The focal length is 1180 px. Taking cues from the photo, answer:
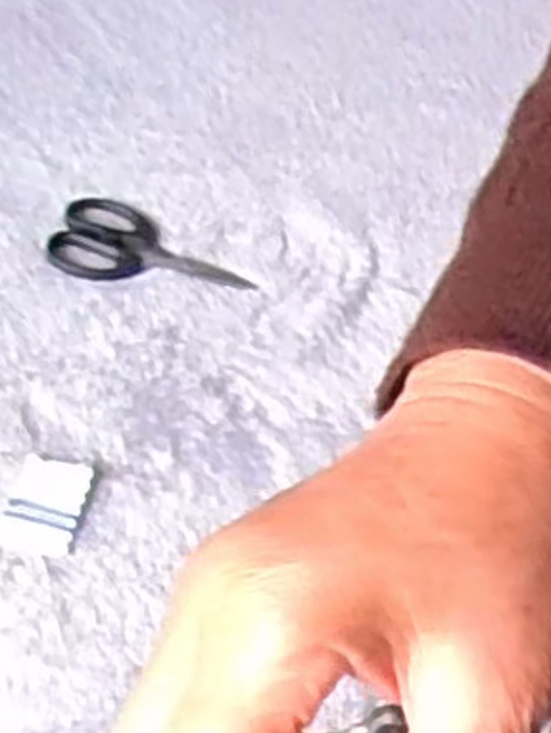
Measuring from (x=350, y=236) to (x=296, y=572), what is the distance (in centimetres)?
48.8

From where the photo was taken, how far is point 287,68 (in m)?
0.790

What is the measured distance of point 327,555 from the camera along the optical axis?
0.728 ft

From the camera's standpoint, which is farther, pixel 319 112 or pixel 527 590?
pixel 319 112

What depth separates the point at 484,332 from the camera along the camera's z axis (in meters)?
0.264

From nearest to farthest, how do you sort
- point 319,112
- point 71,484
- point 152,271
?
point 71,484
point 152,271
point 319,112

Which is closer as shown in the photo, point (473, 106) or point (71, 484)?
point (71, 484)

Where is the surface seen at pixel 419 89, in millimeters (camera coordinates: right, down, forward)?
(92, -178, 777)

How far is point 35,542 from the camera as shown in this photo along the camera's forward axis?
52.5 cm

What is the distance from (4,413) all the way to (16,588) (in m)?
0.104

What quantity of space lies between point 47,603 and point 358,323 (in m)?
0.241

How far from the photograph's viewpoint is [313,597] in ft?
0.715

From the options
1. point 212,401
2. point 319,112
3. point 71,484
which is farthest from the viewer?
point 319,112

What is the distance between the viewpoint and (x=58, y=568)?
51.8 cm

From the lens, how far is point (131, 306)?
64.4cm

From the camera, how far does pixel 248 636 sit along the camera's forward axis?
0.217 meters

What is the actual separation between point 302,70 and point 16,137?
0.195 metres

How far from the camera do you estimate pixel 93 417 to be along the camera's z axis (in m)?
0.587

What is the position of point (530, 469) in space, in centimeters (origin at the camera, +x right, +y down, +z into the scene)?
(5.1, 2.1, 24.1)

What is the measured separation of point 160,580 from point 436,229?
0.287 metres

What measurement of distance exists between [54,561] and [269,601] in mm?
322

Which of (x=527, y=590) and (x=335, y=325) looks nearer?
(x=527, y=590)

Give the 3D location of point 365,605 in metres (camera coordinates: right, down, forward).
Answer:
(0.017, 0.045, 0.220)
